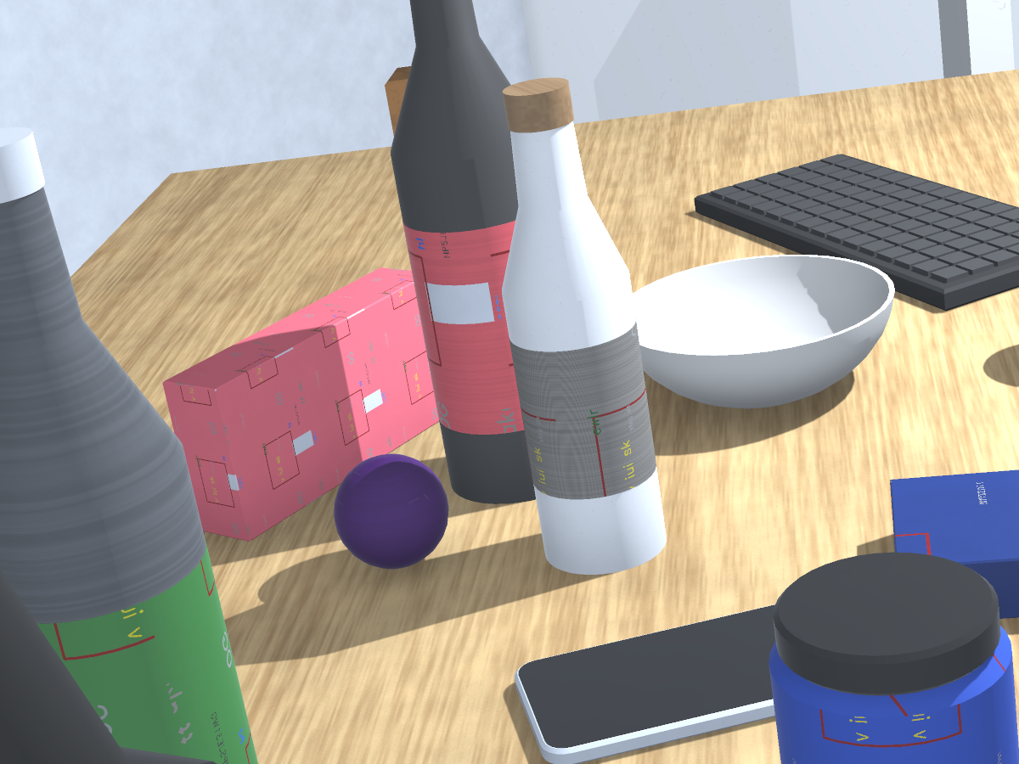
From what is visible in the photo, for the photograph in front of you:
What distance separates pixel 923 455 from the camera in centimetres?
99.6

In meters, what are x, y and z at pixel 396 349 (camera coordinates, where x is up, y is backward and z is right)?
(0.018, -1.102, -0.064)

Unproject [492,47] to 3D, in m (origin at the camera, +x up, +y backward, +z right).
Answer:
(0.708, -4.128, -0.037)

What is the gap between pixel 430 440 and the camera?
3.657 ft

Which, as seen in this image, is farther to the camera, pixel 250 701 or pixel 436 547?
pixel 436 547

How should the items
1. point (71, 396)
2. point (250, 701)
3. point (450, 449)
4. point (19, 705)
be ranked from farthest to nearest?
point (450, 449), point (250, 701), point (71, 396), point (19, 705)

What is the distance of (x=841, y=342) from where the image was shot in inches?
40.77

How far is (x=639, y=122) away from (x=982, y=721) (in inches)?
44.20

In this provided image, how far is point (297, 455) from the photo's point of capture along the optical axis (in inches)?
41.21

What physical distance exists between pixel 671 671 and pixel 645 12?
327.9 cm

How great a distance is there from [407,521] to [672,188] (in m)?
0.63

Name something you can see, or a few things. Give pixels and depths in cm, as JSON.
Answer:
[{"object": "bowl", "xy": [761, 321], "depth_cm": 116.3}, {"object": "box", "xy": [303, 403], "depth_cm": 104.6}]

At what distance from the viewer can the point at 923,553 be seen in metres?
0.84

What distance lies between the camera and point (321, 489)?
3.493 feet

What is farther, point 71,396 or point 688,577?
point 688,577

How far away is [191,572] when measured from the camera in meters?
0.65

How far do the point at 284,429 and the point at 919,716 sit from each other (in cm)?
48.5

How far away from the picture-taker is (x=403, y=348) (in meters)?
1.11
